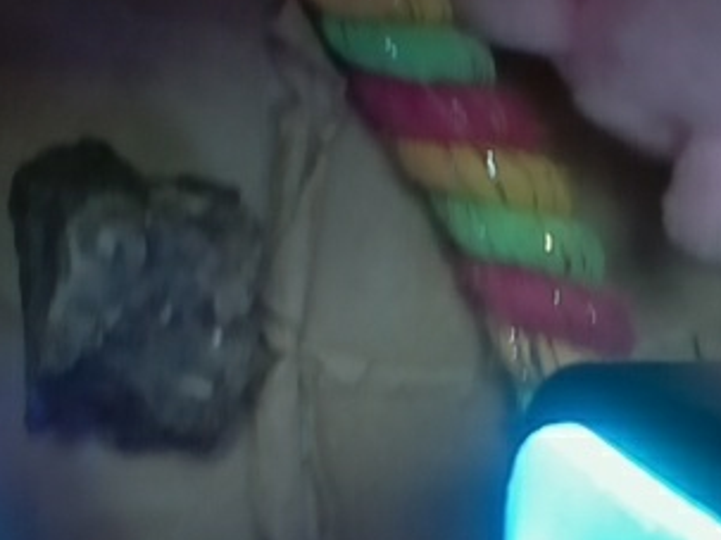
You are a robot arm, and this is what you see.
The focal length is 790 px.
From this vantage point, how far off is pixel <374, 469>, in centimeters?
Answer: 11.6 cm
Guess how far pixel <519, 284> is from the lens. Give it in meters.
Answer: 0.112 m
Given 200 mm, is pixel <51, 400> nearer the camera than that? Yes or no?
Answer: Yes
